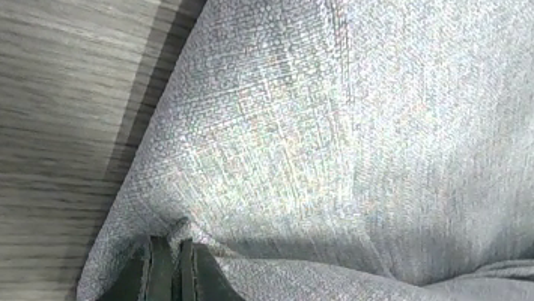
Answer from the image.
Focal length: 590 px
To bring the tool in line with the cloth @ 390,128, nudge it right.
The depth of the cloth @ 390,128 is 6.9 inches.
